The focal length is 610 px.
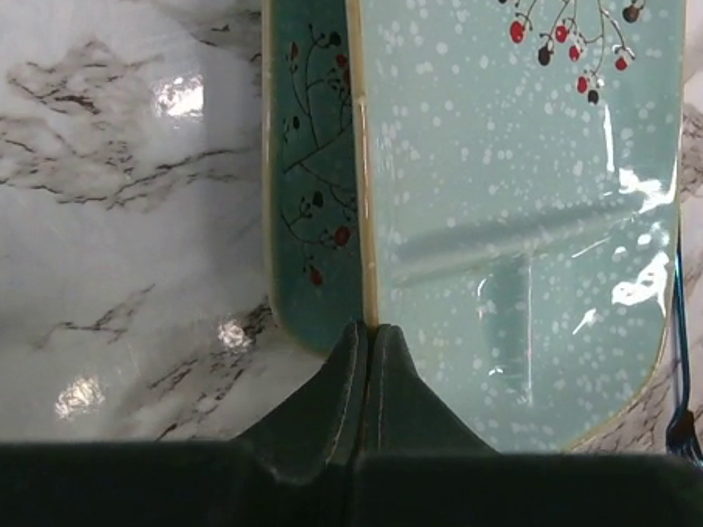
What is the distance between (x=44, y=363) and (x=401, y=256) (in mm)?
102

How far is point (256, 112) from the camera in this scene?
183 millimetres

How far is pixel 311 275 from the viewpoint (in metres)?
0.187

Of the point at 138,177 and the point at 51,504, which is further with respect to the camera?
the point at 138,177

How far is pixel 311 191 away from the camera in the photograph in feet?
0.587

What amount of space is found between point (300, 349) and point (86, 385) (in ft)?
0.215

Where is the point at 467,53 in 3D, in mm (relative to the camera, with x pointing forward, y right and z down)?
(176, 34, -62)

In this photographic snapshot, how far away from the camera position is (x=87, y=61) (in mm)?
160

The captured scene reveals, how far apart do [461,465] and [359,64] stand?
118mm

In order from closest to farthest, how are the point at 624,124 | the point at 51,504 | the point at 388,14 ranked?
1. the point at 51,504
2. the point at 388,14
3. the point at 624,124

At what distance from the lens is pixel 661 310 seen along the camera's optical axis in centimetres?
21.5

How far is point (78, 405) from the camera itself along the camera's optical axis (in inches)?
7.06

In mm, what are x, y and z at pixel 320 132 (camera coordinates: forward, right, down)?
(173, -9, -37)

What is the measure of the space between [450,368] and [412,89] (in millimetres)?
84

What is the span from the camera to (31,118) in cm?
15.8

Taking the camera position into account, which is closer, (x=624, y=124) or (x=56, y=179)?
(x=56, y=179)

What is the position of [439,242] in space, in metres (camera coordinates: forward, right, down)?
(0.176, 0.026, -0.006)

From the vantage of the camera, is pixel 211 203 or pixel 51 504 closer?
pixel 51 504

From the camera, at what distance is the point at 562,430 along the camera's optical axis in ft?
0.647

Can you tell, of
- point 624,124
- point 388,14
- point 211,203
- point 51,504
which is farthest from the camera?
point 624,124

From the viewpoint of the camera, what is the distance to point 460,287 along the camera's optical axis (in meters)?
0.183

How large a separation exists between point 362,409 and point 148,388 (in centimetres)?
11.6

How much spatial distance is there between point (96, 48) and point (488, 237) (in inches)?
4.71
